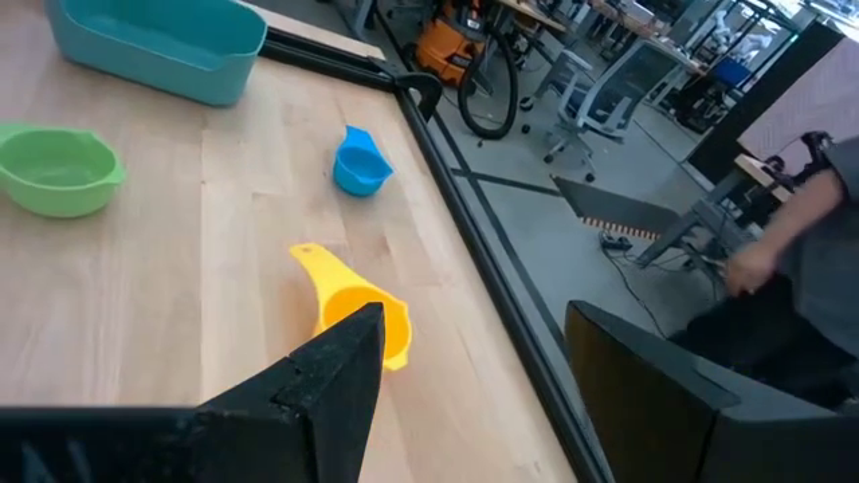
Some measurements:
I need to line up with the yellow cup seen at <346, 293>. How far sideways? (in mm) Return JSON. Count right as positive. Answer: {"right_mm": -78}
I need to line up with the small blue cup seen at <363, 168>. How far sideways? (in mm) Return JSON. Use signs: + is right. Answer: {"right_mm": -93}
